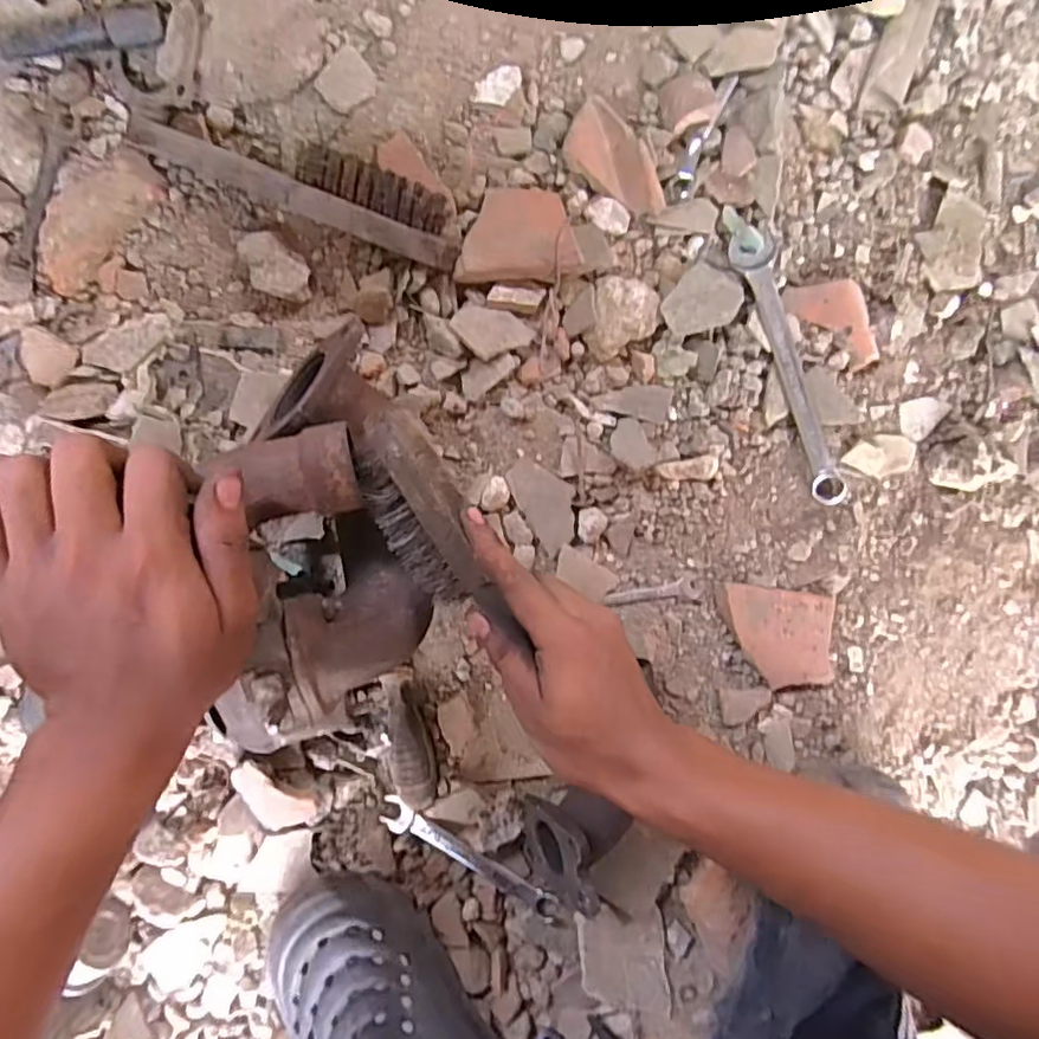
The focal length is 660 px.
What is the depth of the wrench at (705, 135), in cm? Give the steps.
Opposite edges: (734, 75), (677, 200)
Actual size parallel to the image plane ≈ 10.2 cm
Apparent size = √((734 − 677)² + (200 − 75)²) = 137 px
Depth = focal length × actual size ÷ apparent size = 660 × 10.2 ÷ 137 = 49.1 cm
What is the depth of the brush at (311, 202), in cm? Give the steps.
Opposite edges: (128, 128), (454, 262)
Actual size parallel to the image plane ≈ 24.7 cm
Apparent size = √((454 − 128)² + (262 − 128)²) = 352 px
Depth = focal length × actual size ÷ apparent size = 660 × 24.7 ÷ 352 = 46.3 cm
